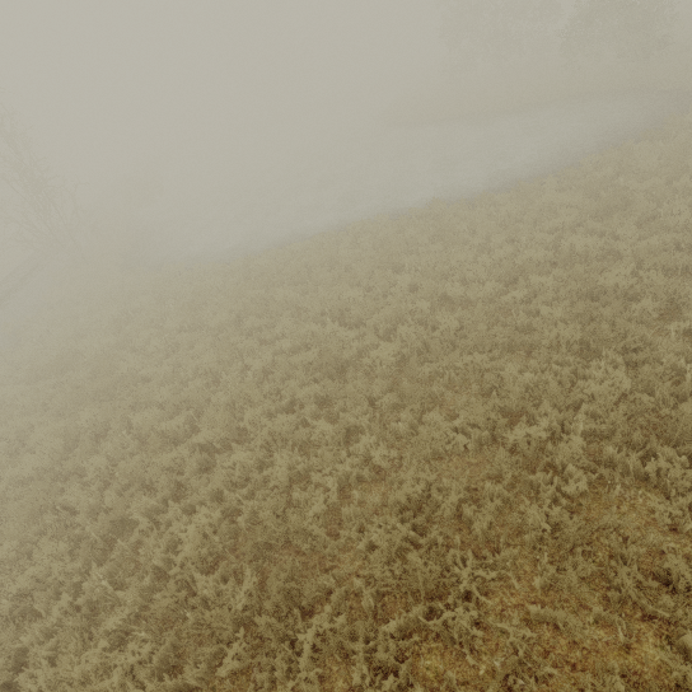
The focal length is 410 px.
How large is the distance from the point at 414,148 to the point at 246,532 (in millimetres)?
24093

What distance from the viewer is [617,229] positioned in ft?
30.6

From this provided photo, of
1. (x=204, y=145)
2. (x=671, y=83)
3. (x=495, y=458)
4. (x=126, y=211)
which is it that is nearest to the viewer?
(x=495, y=458)

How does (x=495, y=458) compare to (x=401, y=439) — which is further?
(x=401, y=439)

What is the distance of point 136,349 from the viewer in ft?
41.8

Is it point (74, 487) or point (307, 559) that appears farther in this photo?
point (74, 487)

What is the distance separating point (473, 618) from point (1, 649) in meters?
6.35

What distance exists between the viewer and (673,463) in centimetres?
494

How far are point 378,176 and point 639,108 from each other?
39.6 ft

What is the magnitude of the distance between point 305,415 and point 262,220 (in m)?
15.9

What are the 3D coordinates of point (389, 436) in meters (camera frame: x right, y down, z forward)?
(0.75, 1.55, 6.83)

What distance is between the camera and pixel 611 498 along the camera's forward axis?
16.2ft

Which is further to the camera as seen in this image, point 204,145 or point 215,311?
point 204,145

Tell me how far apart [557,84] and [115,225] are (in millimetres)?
29846

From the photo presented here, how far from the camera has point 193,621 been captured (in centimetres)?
530

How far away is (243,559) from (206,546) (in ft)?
1.95

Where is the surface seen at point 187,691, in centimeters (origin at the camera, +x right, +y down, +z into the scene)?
(-187, 410, 482)

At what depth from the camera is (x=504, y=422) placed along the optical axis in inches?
235

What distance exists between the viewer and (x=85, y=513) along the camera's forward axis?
24.6 feet

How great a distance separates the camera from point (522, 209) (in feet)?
40.2

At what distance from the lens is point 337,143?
33837 mm

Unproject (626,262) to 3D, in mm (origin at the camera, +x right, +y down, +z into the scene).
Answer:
(5958, -1758, 8385)

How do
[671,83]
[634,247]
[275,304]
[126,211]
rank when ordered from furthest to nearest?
[126,211] > [671,83] > [275,304] > [634,247]
